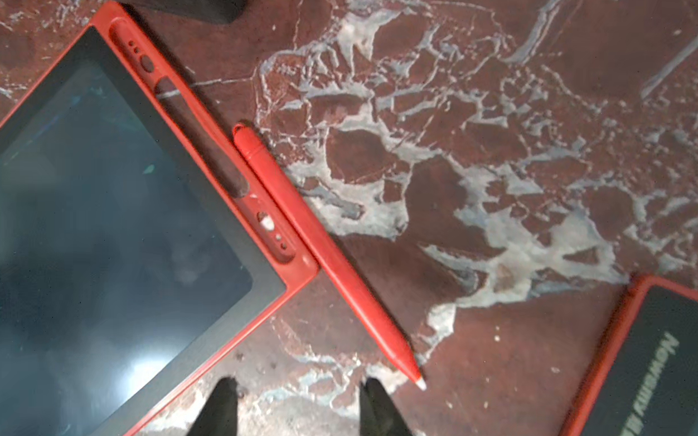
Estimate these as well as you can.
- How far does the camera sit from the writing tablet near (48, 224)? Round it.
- 16 centimeters.
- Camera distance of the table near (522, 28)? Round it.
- 14 centimeters.
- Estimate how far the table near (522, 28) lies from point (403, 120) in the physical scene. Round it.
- 5 centimeters.
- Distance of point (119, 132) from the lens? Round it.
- 15 centimeters.
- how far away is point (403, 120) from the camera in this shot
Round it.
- 15 centimeters.
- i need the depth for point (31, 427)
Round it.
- 16 centimeters.
